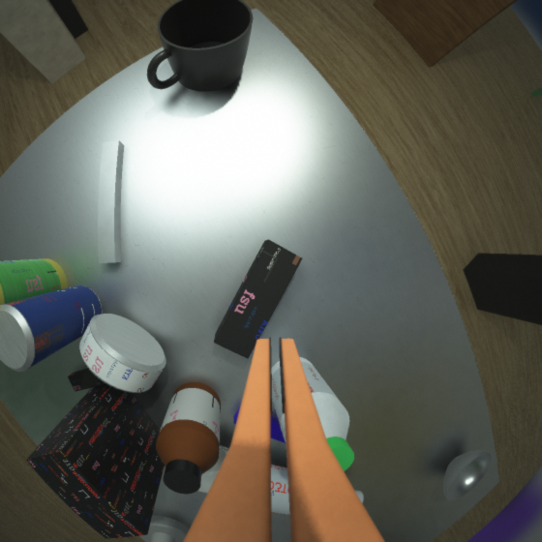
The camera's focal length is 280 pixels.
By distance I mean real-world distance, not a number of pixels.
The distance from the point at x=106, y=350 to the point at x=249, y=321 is 13.4 cm.
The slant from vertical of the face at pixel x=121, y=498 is 0°.
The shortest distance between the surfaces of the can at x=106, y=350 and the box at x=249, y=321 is 5.2 cm.
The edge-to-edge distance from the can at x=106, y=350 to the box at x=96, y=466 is 3.5 cm.
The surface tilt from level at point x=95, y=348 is 25°.
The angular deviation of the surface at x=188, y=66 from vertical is 2°.
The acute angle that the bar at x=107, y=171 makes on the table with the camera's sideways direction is 88°.
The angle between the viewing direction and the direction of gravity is 9°.
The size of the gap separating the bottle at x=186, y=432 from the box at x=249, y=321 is 6.2 cm.
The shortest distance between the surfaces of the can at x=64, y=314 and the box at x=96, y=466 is 6.3 cm.
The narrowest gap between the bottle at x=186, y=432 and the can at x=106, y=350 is 2.9 cm.
